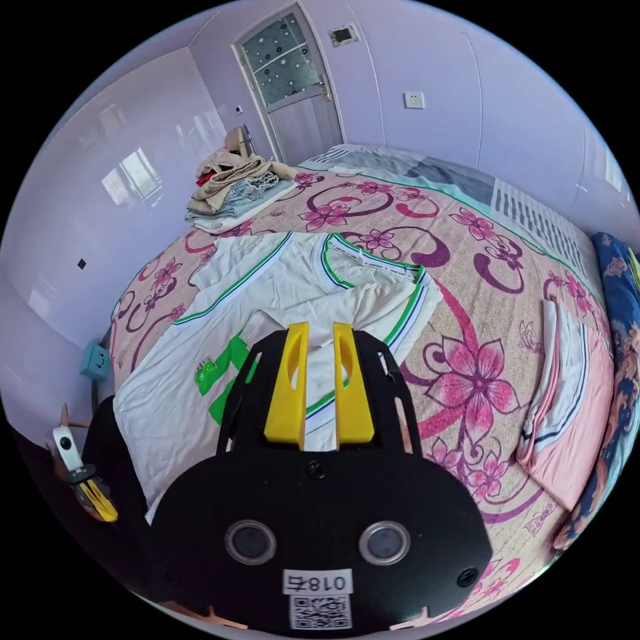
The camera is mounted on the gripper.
flowered bedspread pixel: (x=480, y=280)
the point at (x=185, y=180) depth estimate: 57 inches
the point at (x=159, y=333) depth from viewpoint: 14 inches
